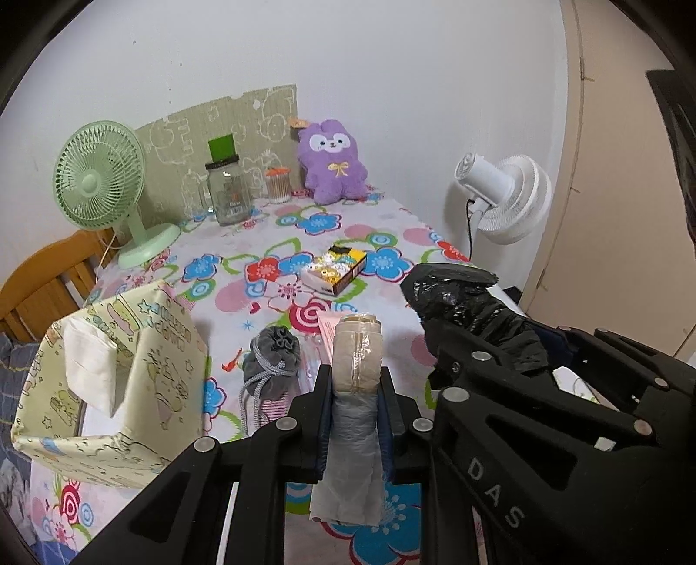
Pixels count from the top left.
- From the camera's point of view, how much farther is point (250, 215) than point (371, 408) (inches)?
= 16.5
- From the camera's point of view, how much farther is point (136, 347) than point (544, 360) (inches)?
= 4.8
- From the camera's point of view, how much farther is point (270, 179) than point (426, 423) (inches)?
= 17.6
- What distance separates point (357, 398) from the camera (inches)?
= 4.1
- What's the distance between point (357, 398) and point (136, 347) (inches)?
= 9.8
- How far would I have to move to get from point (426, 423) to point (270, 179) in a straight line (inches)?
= 22.8
